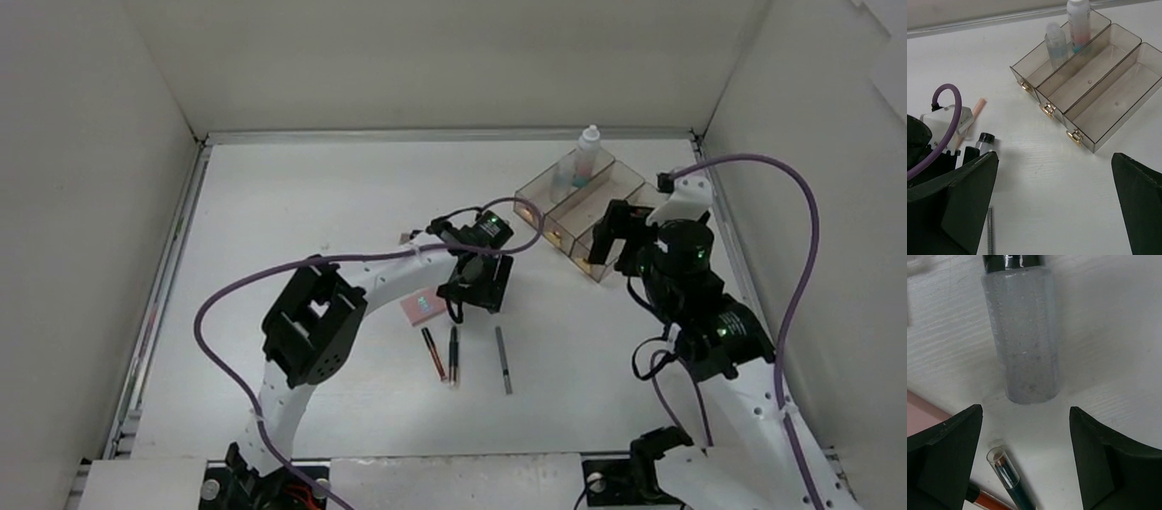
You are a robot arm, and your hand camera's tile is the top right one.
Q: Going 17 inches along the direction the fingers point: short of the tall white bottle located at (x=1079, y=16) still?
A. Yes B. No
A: B
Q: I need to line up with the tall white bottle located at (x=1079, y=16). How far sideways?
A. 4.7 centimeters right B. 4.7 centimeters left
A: A
